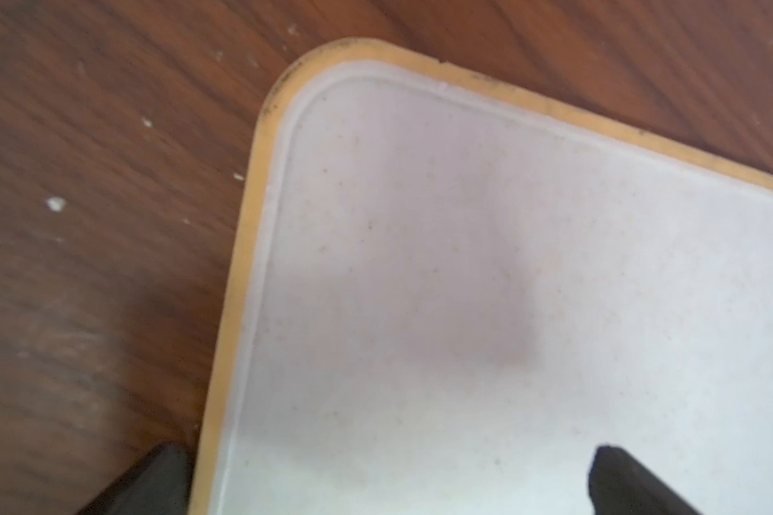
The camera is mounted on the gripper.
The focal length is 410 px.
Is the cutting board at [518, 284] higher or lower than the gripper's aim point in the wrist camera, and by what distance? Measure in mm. Up by 20 mm
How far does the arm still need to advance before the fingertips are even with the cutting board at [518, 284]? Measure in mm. 30 mm
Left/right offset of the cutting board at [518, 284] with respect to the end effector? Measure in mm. Right by 36 mm
